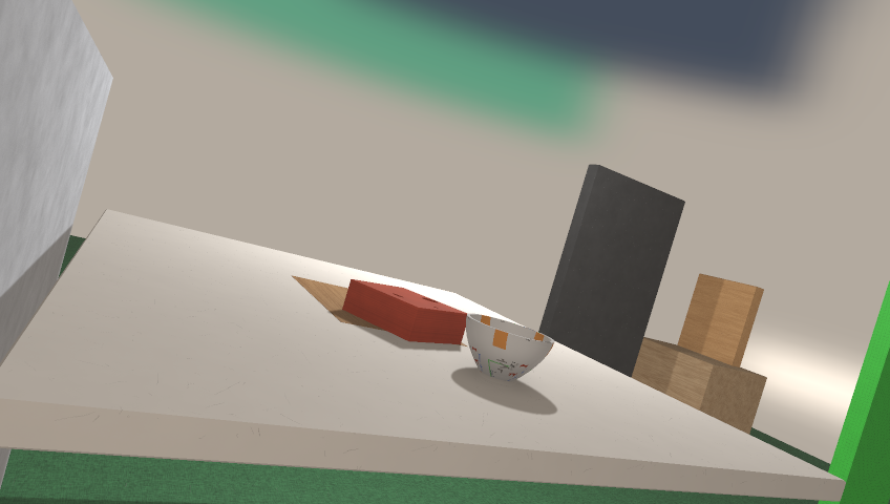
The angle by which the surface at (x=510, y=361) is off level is 59°.
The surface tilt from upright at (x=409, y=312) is 0°.
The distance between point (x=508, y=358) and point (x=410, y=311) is 6.8 in.
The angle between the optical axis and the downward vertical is 88°.
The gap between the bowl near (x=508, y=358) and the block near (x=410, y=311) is 2.6 in.
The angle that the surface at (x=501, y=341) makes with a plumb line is 16°.
